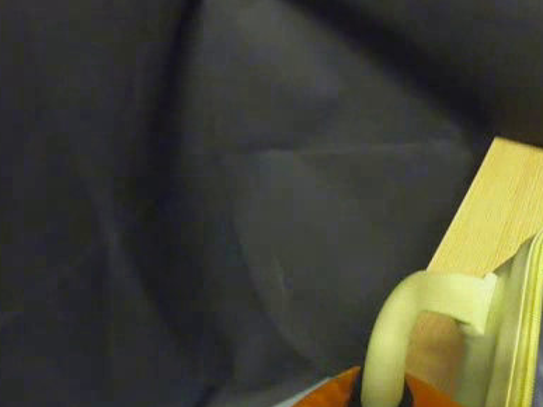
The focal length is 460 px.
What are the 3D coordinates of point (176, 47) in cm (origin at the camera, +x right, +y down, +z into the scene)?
(-12.9, -21.7, 52.1)

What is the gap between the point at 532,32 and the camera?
1.337ft

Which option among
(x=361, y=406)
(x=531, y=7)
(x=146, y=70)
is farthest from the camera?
(x=146, y=70)

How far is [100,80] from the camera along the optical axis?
1.508 ft

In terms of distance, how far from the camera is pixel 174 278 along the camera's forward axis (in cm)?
67.1

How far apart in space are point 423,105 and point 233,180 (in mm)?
304

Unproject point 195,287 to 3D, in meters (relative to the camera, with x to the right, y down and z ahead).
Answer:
(-0.128, 0.153, 0.713)

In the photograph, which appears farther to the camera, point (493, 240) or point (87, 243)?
point (87, 243)

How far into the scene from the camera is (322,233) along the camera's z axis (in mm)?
704

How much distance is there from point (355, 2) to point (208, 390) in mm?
826

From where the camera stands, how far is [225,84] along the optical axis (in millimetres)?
585

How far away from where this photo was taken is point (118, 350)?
62.5 centimetres

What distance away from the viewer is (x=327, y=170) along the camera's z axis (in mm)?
660

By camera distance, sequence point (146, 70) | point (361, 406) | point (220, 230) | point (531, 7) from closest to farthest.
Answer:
point (361, 406) < point (531, 7) < point (146, 70) < point (220, 230)

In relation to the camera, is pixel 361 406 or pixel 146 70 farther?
pixel 146 70

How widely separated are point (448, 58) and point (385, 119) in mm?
144

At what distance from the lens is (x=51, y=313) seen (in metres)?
0.511

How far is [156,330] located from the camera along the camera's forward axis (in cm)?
67.4

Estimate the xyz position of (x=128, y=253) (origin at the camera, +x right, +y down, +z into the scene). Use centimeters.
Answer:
(-19.9, 7.6, 58.5)

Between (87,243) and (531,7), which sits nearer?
(531,7)

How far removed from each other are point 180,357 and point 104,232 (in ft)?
1.085

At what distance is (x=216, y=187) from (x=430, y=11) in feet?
1.326

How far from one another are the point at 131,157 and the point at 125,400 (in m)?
0.466
